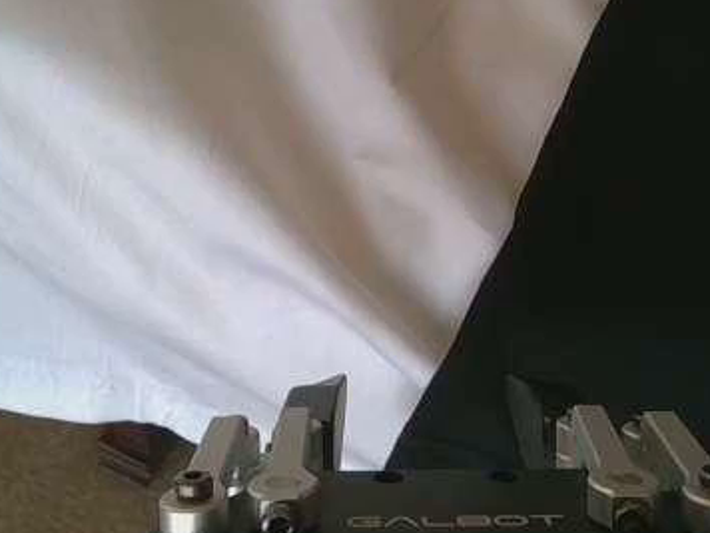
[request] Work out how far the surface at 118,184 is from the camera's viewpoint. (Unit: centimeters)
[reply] About 25.6 cm.
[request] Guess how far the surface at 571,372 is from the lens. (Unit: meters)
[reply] Depth: 0.246 m.
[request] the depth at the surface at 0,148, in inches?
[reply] Estimated at 10.1 in.
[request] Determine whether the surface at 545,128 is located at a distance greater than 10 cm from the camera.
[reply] yes
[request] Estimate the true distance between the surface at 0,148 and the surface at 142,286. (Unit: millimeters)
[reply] The distance is about 64 mm.
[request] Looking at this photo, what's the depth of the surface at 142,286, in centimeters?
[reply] Close to 27.5 cm.
